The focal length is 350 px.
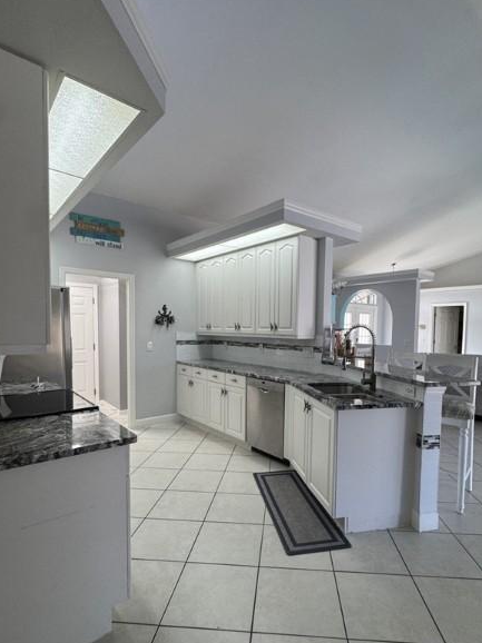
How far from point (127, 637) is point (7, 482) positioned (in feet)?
2.86

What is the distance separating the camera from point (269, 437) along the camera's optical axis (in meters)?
3.40

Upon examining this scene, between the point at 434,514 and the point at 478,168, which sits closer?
the point at 434,514

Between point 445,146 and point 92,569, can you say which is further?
point 445,146

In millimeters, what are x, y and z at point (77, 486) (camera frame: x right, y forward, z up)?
(-638, 1374, -654)

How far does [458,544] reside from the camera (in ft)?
6.65

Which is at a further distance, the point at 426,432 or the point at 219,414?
the point at 219,414

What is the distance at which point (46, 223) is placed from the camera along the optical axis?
1328mm

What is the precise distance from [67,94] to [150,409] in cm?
393

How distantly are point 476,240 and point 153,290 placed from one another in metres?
6.75

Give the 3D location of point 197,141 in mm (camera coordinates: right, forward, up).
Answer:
(-363, 3208, 1533)

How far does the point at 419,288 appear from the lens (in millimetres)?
7402

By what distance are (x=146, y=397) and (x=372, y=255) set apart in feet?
17.4

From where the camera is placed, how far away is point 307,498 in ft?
8.63

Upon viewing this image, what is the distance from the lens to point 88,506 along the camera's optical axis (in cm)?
139

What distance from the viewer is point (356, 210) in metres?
5.03

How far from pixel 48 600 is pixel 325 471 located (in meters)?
1.66

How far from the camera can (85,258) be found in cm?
441

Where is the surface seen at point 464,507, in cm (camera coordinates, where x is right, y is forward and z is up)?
(170, 247, -142)

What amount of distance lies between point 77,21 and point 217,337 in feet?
13.8

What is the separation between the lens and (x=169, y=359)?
5056 mm

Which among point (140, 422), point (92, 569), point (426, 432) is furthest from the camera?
point (140, 422)

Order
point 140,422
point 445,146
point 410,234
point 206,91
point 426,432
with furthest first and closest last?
point 410,234, point 140,422, point 445,146, point 206,91, point 426,432
